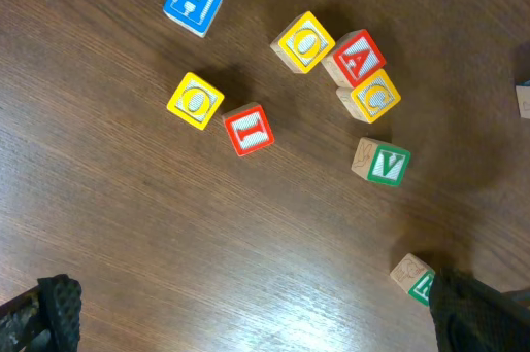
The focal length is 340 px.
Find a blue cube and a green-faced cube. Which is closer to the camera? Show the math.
Blue cube: pixel (193, 4), depth: about 21.7 cm
Green-faced cube: pixel (381, 162), depth: about 26.3 cm
Comparison: 21.7 < 26.3
Closer to the camera: blue cube
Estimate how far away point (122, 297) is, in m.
0.309
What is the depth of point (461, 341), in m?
0.077
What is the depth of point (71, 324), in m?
0.086
